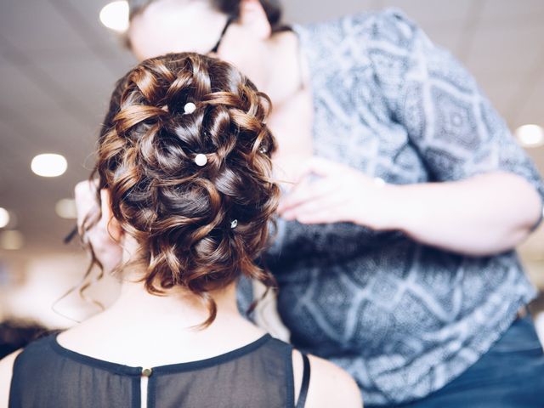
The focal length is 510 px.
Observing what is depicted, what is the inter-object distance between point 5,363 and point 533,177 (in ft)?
3.68

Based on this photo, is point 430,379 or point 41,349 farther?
point 430,379

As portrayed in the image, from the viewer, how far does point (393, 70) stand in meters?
1.16

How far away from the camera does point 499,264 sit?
1172mm

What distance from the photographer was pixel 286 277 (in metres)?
1.27

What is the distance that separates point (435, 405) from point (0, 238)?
914cm

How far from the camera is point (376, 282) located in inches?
45.7

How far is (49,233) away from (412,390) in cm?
834

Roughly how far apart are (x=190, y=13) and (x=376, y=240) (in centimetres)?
67

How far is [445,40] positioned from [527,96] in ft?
4.02

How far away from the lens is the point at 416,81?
3.69 ft

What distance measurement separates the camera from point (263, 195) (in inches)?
35.8

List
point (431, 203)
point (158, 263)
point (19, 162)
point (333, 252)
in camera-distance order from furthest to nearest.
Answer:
point (19, 162) → point (333, 252) → point (431, 203) → point (158, 263)

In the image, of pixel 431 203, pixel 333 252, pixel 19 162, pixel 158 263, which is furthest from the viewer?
pixel 19 162

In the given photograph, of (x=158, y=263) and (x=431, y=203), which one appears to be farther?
(x=431, y=203)

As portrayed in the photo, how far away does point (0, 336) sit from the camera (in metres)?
2.54

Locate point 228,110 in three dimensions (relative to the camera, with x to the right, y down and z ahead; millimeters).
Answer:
(-72, -153, 839)

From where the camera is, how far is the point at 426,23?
10.3 feet

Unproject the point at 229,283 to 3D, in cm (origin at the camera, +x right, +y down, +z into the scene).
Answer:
(-8, 15, 97)

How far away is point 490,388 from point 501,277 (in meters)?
0.26

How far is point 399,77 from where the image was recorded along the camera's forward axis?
1152mm

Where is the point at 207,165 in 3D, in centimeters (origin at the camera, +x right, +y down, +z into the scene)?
(-10, -6, 82)

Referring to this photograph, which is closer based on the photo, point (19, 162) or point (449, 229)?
point (449, 229)
